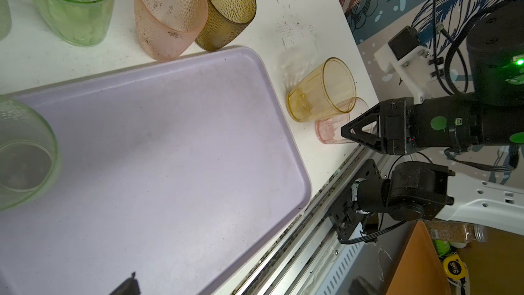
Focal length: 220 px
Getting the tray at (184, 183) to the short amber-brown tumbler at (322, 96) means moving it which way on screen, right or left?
right

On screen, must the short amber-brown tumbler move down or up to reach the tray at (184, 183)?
down

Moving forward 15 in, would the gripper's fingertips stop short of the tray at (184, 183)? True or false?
false

